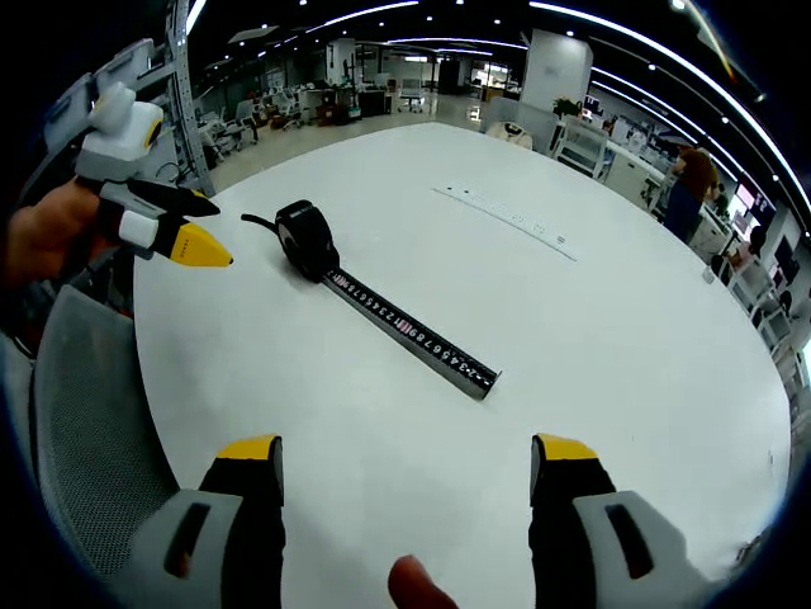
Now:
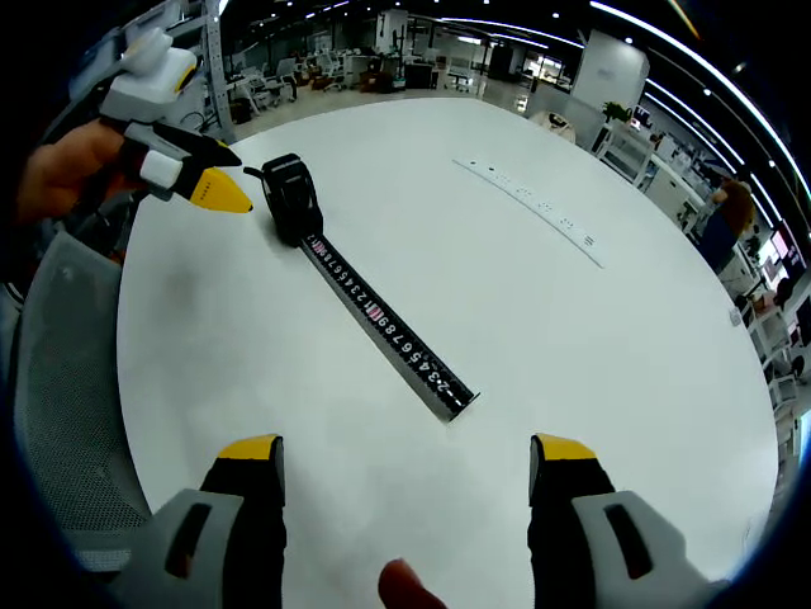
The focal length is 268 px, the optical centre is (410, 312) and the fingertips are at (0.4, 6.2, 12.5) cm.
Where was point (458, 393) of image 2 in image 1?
[485, 376]
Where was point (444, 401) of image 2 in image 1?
[476, 383]
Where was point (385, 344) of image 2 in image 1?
[419, 349]
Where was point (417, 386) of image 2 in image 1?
[451, 376]
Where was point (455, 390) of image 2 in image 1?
[482, 373]
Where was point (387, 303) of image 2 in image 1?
[412, 317]
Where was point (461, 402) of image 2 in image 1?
[488, 382]
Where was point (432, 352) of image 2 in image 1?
[458, 348]
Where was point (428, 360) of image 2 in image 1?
[456, 355]
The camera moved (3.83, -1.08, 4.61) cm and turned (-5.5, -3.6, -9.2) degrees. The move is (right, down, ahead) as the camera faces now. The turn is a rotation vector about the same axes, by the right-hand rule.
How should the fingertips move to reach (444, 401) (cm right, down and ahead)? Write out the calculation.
In image 1: (476, 383)
Lens distortion: small
Corrected for the turn = (476, 383) rotated by (5.5, 3.6, 9.2) degrees = (482, 368)
Parallax in x = 482 - 444 = 38 px
Pixels from centre = 482 - 410 = 72 px
Depth = (focal length × move right - pixels from centre × move ahead) / parallax = (268 × 3.83 - 72 × 4.61) / 38 = (1026.44 - 331.92) / 38 = 694.52 / 38 = 18.3 cm
Right of the camera ≈ 2.4 cm
Down from the camera ≈ 6.4 cm
From the fingertips = (right, down, depth) - fingertips = (2.4, 6.4, 18.3) - (0.4, 6.2, 12.5) = (2.0, 0.2, 5.8) cm
Would the fingertips close on that exact spot? no
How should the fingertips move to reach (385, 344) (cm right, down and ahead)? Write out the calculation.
In image 1: (419, 349)
Lens distortion: small
Corrected for the turn = (419, 349) rotated by (5.5, 3.6, 9.2) degrees = (432, 326)
Parallax in x = 432 - 385 = 47 px
Pixels from centre = 432 - 410 = 22 px
Depth = (focal length × move right - pixels from centre × move ahead) / parallax = (268 × 3.83 - 22 × 4.61) / 47 = (1026.44 - 101.42) / 47 = 925.02 / 47 = 19.7 cm
Right of the camera = (x - centre x) × depth / focal length = (385 - 410) × 19.7 / 268 = -1.8 cm
Down from the camera = (y - centre y) × depth / focal length = (344 - 312) × 19.7 / 268 = 2.4 cm
From the fingertips = (right, down, depth) - fingertips = (-1.8, 2.4, 19.7) - (0.4, 6.2, 12.5) = (-2.2, -3.8, 7.2) cm
Would the fingertips close on that exact spot? no
